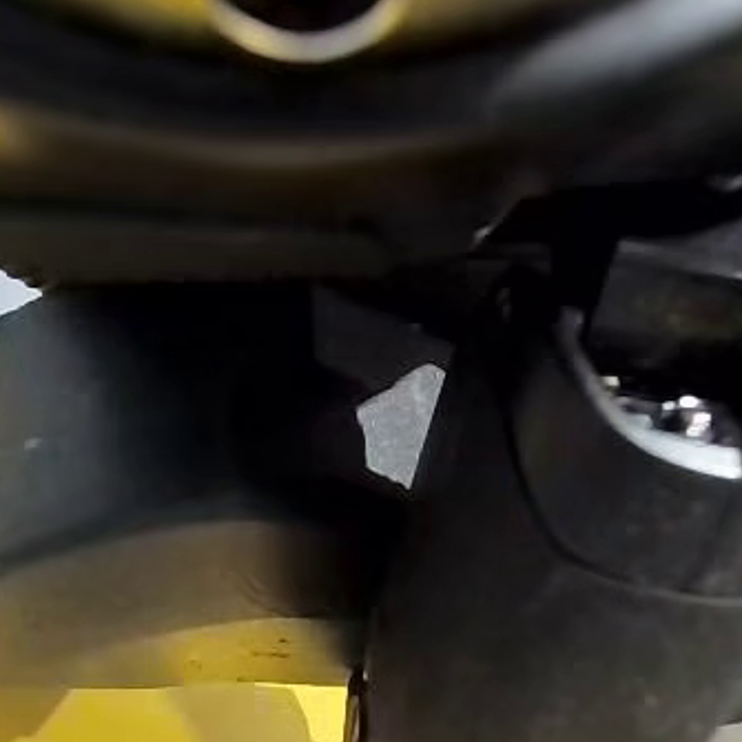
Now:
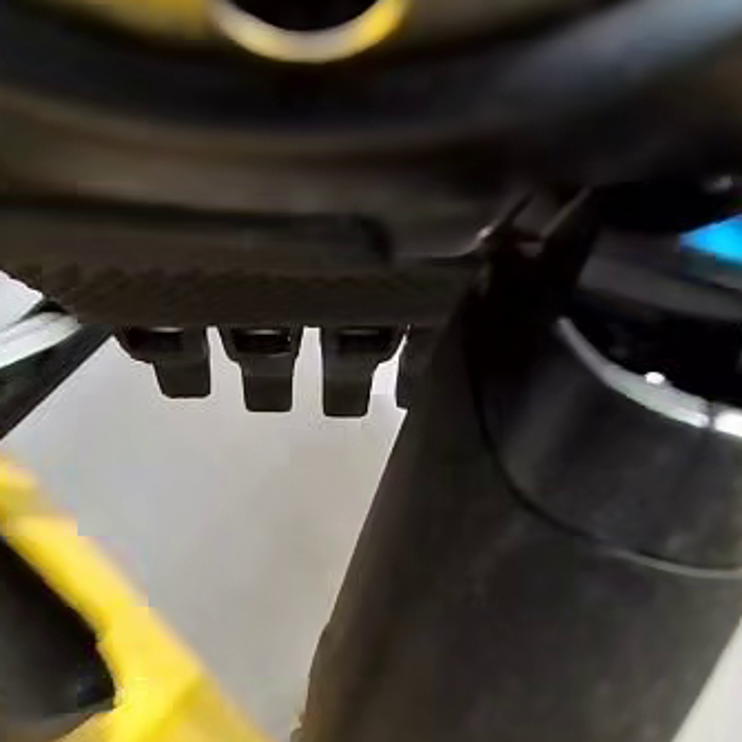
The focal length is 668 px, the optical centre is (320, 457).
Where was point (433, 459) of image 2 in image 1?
on the gripper
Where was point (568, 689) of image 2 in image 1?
on the gripper
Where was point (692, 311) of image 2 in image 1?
on the gripper
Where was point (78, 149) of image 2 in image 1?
on the gripper
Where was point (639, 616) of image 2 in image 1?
on the gripper
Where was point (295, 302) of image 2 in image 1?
on the gripper
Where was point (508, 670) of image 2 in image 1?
on the gripper
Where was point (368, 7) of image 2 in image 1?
on the gripper
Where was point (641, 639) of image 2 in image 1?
on the gripper
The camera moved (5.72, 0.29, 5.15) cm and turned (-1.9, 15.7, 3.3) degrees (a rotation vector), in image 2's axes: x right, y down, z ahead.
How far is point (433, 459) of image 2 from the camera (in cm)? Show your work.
Same point in image 1: it moves with the camera, so can't triangulate
Depth by eye ≈ 6.4 cm
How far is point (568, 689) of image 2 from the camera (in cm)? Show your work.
Same point in image 1: it moves with the camera, so can't triangulate
Depth by eye ≈ 6.2 cm
